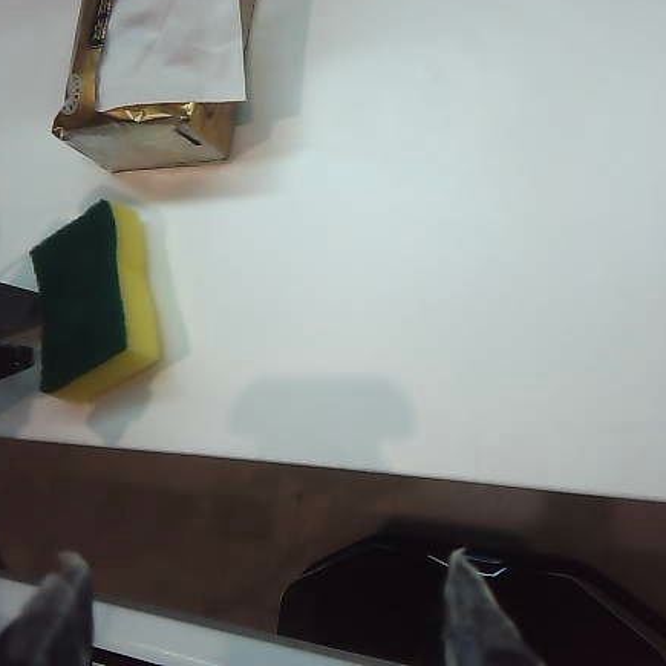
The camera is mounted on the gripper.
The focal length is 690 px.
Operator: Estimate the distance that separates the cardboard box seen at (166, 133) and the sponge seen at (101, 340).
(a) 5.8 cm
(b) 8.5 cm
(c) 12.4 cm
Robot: c
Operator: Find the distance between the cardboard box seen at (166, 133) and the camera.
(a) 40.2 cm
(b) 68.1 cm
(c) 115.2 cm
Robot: a
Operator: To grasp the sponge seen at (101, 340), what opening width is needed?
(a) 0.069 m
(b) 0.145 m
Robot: a
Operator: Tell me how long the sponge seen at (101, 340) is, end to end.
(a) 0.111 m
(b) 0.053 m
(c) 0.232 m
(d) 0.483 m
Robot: a
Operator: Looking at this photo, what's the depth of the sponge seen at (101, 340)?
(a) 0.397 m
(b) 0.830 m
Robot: a
